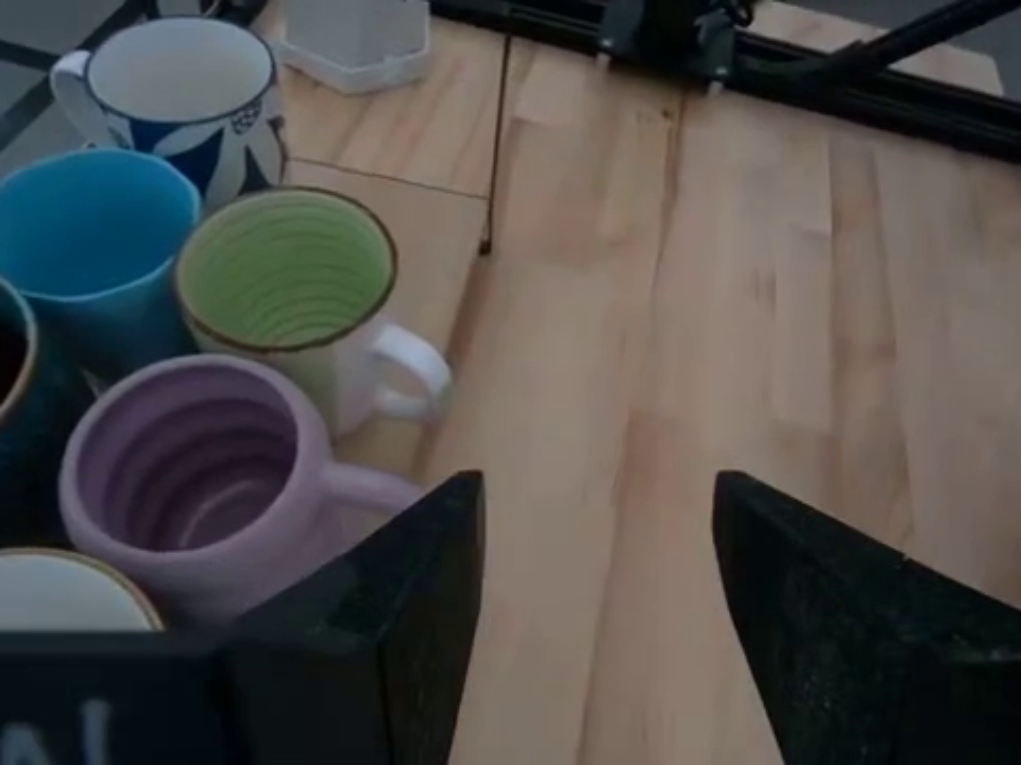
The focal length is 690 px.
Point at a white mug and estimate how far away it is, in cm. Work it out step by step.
Position in the image: (283, 273)
Opposite edges: (253, 196), (354, 428)
Span in pixels = sqrt((354 - 253)**2 + (428 - 196)**2) = 253 px
True span ~ 11.2 cm
Distance = focal length * true span / span in pixels = 690 * 11.2 / 253 = 30.5 cm
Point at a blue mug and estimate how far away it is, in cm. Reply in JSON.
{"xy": [77, 230], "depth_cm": 31.4}
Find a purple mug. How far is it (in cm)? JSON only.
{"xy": [209, 487], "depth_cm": 29.0}
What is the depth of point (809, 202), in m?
0.58
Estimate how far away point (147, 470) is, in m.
0.26
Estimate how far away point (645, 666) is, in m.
0.36
